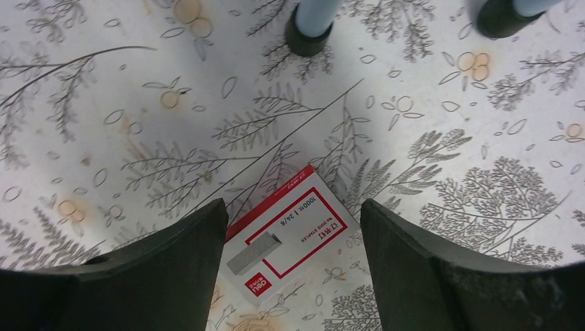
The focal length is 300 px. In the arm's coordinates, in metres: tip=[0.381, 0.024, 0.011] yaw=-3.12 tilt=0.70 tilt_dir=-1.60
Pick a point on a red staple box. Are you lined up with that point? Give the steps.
Red staple box: pixel (298, 241)
Where the gripper would land if lowered vertically: (293, 203)
Gap right in the image ≈ 0.003 m
Gap up in the image ≈ -0.020 m
Image right, in the arm's axes = (cos(yaw), sin(yaw)) = (cos(-3.12), sin(-3.12)) = (-1.000, -0.022)
Image up, in the arm's axes = (-sin(yaw), cos(yaw)) = (0.022, -1.000)
Move = gap right × image right + gap up × image up = 0.003 × (-1.000, -0.022) + (-0.020) × (0.022, -1.000) = (-0.003, 0.020) m
Target = tip + move = (0.381, 0.024) + (-0.003, 0.020) = (0.378, 0.044) m
Length of the move = √((-0.003)² + 0.020²) = 0.02022 m
Lined up (within 0.02 m)? 0.02022 ≥ 0.02, so no
